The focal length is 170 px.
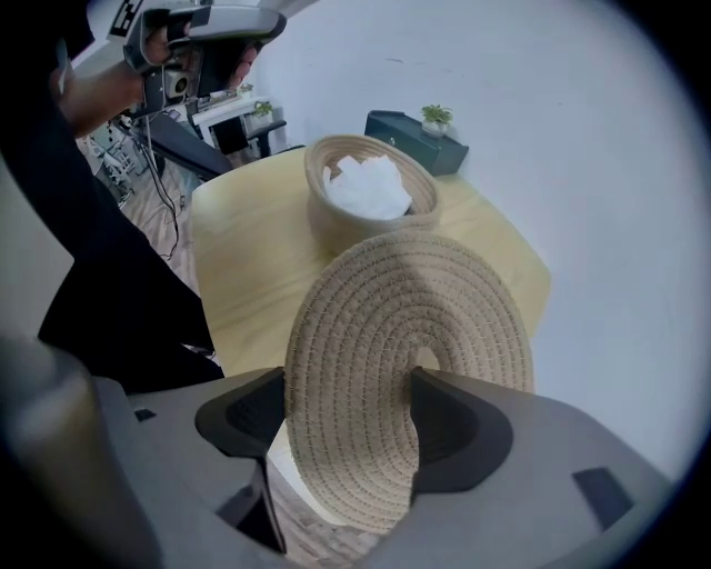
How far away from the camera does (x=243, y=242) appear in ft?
0.677

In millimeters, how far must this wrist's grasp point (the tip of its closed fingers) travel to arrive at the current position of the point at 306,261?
139

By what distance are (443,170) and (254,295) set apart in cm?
46.2

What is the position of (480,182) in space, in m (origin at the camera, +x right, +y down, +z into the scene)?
(0.321, -0.261, 0.330)

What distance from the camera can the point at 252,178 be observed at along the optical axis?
0.271 metres

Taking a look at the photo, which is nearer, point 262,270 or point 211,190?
point 262,270

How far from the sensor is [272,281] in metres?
0.188

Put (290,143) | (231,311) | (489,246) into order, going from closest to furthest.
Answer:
(231,311) → (489,246) → (290,143)

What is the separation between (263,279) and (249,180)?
23.5cm

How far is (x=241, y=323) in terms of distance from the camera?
162 mm

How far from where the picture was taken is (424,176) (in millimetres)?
170

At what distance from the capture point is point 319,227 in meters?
0.225

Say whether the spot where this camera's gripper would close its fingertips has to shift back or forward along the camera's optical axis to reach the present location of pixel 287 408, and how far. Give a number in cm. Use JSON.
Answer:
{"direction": "back", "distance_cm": 3.3}

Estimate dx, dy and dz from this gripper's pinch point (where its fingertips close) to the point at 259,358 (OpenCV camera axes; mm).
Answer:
(-91, 22, 45)

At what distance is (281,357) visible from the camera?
0.509ft

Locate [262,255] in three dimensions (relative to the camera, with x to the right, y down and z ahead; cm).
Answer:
(-12.0, -3.9, 20.1)

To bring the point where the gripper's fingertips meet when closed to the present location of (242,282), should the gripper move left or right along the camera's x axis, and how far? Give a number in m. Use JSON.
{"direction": "left", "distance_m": 0.129}

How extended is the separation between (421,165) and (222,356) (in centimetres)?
48.9

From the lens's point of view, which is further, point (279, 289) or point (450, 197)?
point (450, 197)

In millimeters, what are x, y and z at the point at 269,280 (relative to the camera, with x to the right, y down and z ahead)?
(-102, -5, 188)

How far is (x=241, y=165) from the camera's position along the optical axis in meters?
1.377

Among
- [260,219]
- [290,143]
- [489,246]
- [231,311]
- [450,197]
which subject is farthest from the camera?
[290,143]

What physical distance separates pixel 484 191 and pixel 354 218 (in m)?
0.430

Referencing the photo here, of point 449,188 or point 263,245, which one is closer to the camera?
point 263,245

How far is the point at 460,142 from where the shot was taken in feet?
1.016

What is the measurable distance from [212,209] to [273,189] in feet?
0.380
